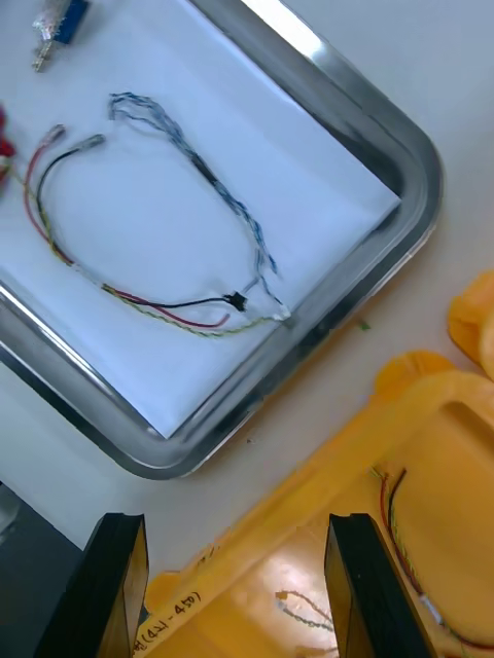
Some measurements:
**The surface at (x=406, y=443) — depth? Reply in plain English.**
The surface at (x=406, y=443) has a depth from the camera of 26.0 cm.

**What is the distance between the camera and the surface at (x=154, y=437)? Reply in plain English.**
The surface at (x=154, y=437) sits 27.5 cm from the camera.

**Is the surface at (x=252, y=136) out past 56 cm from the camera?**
No.

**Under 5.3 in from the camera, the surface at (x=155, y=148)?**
No.

